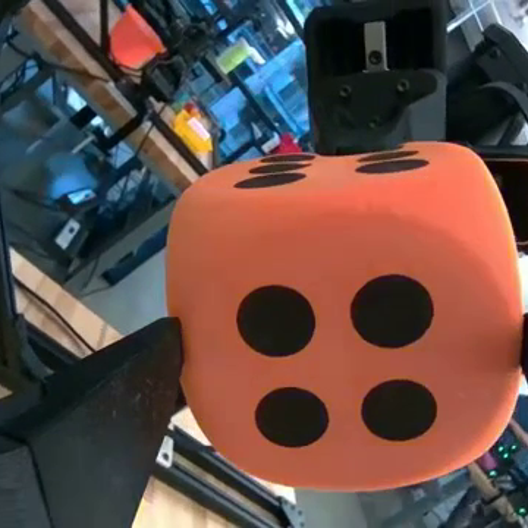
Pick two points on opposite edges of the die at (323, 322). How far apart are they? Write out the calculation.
Real span: about 7.3 cm
Opposite edges: (184, 335), (521, 304)
Apparent span = sqrt((521 - 184)^2 + (335 - 304)^2) = 338 px
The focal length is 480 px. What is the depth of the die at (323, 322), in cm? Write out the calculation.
Depth = focal length * real span / apparent span = 480 * 7.3 / 338 = 10.4 cm
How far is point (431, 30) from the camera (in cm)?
19.1
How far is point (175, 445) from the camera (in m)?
0.623
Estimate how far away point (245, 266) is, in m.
0.101
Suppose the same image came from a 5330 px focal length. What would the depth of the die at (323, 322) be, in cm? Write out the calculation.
Depth = focal length * real span / apparent span = 5330 * 7.3 / 338 = 115.1 cm
